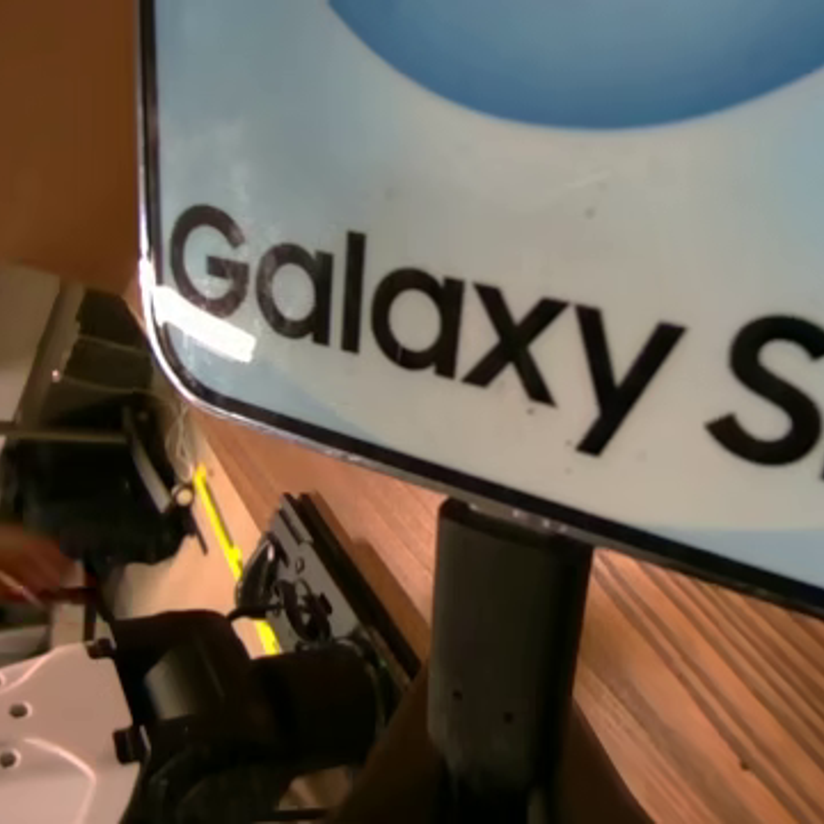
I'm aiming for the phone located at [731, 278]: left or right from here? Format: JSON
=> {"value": "right"}
